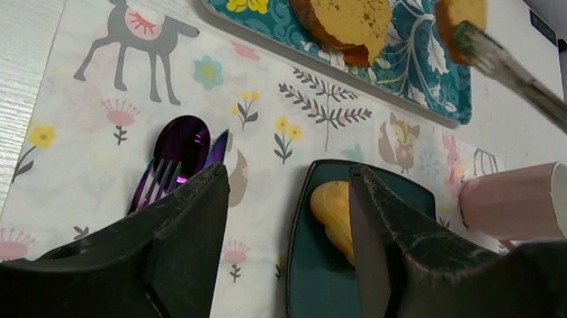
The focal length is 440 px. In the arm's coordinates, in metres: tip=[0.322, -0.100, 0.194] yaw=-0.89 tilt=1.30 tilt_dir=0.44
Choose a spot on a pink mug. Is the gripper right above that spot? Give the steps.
Pink mug: at (530, 203)
Where the gripper would land: (111, 219)
Offset right in the image: about 0.376 m
Offset up in the image: about 0.037 m
Image right, in the arm's axes = (cos(yaw), sin(yaw)) = (cos(-0.89), sin(-0.89)) = (0.629, -0.777)
Image up, in the arm's axes = (-sin(yaw), cos(yaw)) = (0.777, 0.629)
Move = offset right * image right + offset up * image up = 0.376 * (0.629, -0.777) + 0.037 * (0.777, 0.629) = (0.265, -0.269) m
New position = tip + move = (0.322, -0.100) + (0.265, -0.269) = (0.587, -0.369) m
Distance to move = sqrt(0.265^2 + (-0.269)^2) = 0.378 m
Lined up (within 0.02 m)? 0.378 >= 0.02, so no
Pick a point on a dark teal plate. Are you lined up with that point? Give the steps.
Dark teal plate: at (323, 294)
Where the gripper would land: (111, 219)
Offset right in the image: about 0.163 m
Offset up in the image: about -0.047 m
Image right, in the arm's axes = (cos(yaw), sin(yaw)) = (cos(-0.89), sin(-0.89)) = (0.629, -0.777)
Image up, in the arm's axes = (-sin(yaw), cos(yaw)) = (0.777, 0.629)
Move = offset right * image right + offset up * image up = 0.163 * (0.629, -0.777) + (-0.047) * (0.777, 0.629) = (0.066, -0.156) m
New position = tip + move = (0.322, -0.100) + (0.066, -0.156) = (0.388, -0.256) m
Distance to move = sqrt(0.066^2 + (-0.156)^2) = 0.169 m
Lined up (within 0.02 m)? 0.169 >= 0.02, so no
